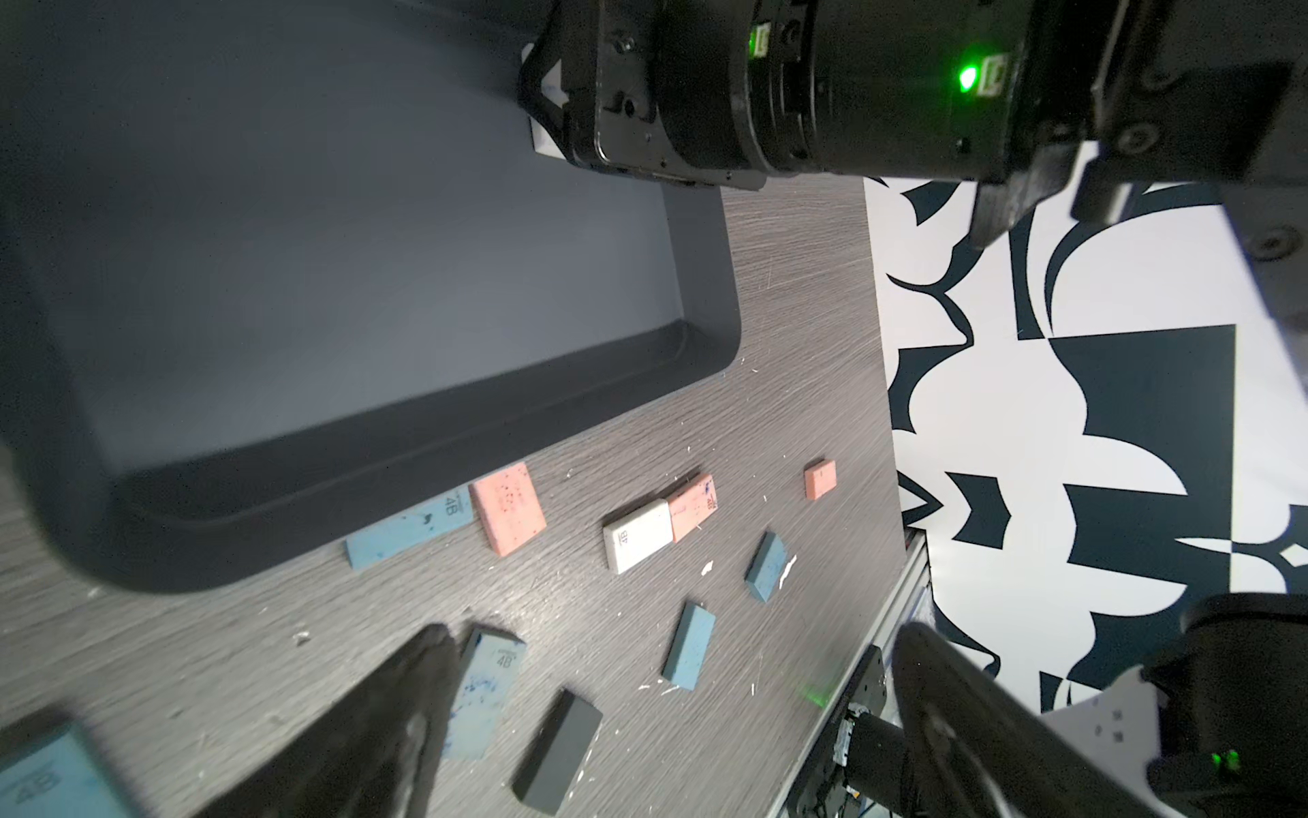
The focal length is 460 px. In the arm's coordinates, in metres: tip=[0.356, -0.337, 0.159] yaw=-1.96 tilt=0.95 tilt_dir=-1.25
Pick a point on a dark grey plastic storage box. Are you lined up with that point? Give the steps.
Dark grey plastic storage box: pixel (426, 455)
Spot straight below the gripper: (424, 546)
Error right in the image ≈ -0.004 m
Error up in the image ≈ 0.035 m
Image right, in the arm's axes = (cos(yaw), sin(yaw)) = (cos(-1.96), sin(-1.96)) = (-0.379, -0.925)
Image up, in the arm's axes = (-sin(yaw), cos(yaw)) = (0.925, -0.379)
Move = error right × image right + error up × image up = -0.004 × (-0.379, -0.925) + 0.035 × (0.925, -0.379) = (0.034, -0.010) m
Goal = tip + move = (0.356, -0.337) + (0.034, -0.010) = (0.390, -0.347) m
Distance to move = √(0.034² + (-0.010)²) = 0.035 m
Lined up (within 0.02 m)? 0.035 ≥ 0.02, so no
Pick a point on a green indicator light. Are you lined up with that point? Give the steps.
Green indicator light: pixel (965, 75)
Spot straight below the gripper: (424, 546)
Error right in the image ≈ 0.031 m
Error up in the image ≈ 0.108 m
Image right, in the arm's axes = (cos(yaw), sin(yaw)) = (cos(-1.96), sin(-1.96)) = (-0.379, -0.925)
Image up, in the arm's axes = (-sin(yaw), cos(yaw)) = (0.925, -0.379)
Move = error right × image right + error up × image up = 0.031 × (-0.379, -0.925) + 0.108 × (0.925, -0.379) = (0.088, -0.070) m
Goal = tip + move = (0.356, -0.337) + (0.088, -0.070) = (0.444, -0.407) m
Distance to move = √(0.088² + (-0.070)²) = 0.112 m
Lined up (within 0.02 m)? 0.112 ≥ 0.02, so no
